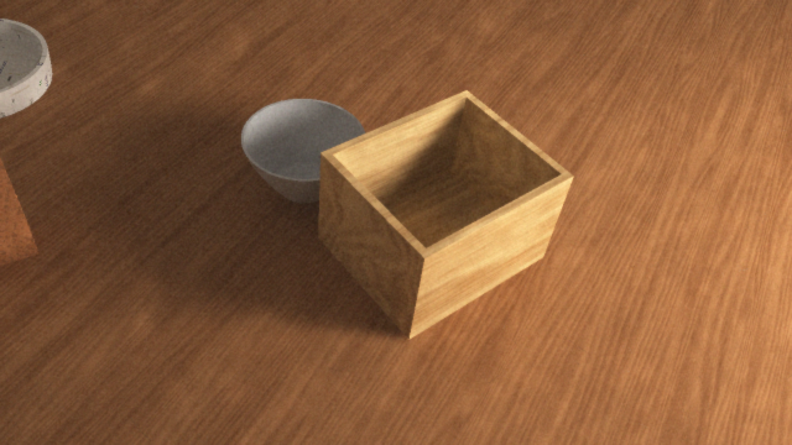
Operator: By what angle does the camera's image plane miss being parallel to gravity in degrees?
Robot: 47
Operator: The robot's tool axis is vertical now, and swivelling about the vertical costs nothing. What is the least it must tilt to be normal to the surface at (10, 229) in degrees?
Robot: 90
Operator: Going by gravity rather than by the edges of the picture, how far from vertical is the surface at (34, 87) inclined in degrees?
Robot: 4
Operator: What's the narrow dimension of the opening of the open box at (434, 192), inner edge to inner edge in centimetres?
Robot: 8.9
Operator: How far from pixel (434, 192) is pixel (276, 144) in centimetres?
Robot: 11.9
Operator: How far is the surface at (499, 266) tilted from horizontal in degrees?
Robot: 90
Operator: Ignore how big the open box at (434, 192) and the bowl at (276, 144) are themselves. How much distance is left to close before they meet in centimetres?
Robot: 0.5
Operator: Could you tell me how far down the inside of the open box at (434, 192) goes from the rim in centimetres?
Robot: 7.2
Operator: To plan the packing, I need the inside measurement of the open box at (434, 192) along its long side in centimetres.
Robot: 10.8
